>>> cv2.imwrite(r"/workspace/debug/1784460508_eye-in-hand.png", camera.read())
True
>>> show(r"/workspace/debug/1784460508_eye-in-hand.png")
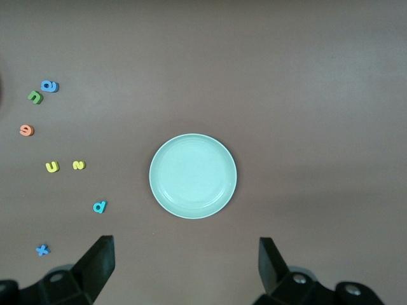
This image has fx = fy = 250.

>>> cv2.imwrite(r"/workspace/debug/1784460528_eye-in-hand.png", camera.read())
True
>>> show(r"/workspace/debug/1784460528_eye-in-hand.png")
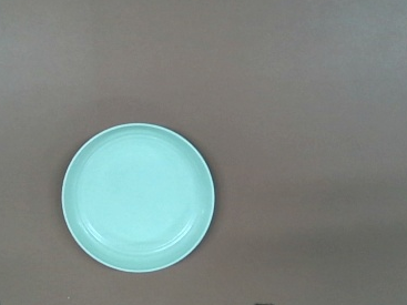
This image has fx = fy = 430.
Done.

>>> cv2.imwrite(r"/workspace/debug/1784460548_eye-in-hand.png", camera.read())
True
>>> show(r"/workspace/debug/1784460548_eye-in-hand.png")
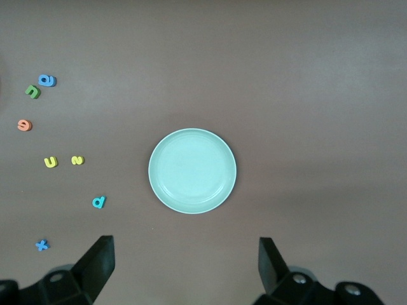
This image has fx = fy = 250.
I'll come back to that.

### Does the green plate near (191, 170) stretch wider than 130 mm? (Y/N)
Y

